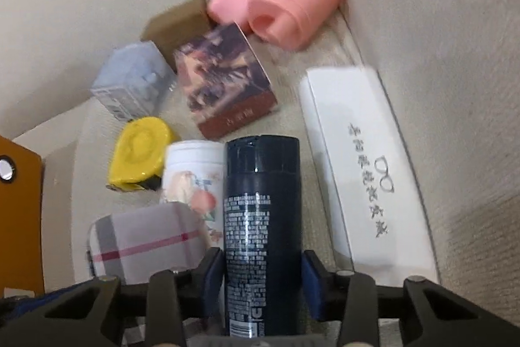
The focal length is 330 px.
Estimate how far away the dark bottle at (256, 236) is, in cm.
12.9
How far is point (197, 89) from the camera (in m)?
0.220
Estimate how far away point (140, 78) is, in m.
0.231
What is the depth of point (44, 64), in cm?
30.2
